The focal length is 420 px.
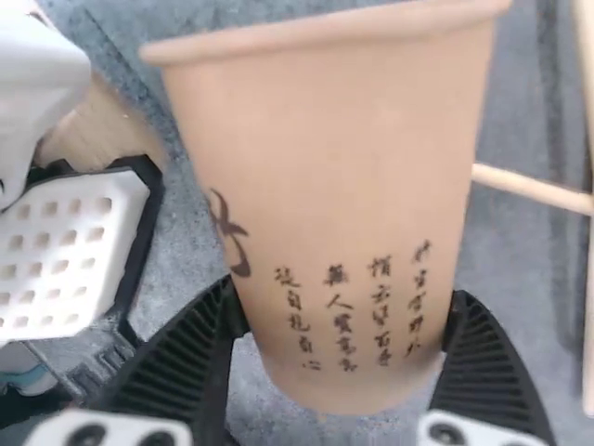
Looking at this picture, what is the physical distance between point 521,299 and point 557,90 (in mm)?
70

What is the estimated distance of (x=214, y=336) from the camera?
0.102 meters

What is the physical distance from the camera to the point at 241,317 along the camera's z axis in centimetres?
11.3

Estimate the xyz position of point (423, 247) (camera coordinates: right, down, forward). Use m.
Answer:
(0.023, 0.005, 0.083)

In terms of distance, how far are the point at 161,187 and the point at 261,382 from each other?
0.276 ft

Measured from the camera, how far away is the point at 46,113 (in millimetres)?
106

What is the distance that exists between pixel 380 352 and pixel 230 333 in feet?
0.129

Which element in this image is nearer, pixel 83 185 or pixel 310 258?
pixel 310 258

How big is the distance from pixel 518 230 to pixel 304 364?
0.087m

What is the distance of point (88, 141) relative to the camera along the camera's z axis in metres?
0.141

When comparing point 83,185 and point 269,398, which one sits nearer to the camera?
point 83,185

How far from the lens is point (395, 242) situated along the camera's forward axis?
0.079 m

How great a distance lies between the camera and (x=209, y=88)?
0.218 feet

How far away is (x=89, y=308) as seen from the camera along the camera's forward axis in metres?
0.138

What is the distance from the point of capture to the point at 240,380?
0.165 meters

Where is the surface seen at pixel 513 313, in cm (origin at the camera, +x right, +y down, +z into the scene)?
(7.4, 3.2, 15.0)

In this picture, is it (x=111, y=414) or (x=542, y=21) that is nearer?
(x=111, y=414)

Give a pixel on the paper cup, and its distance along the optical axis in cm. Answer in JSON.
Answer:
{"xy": [343, 214], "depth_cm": 7.4}
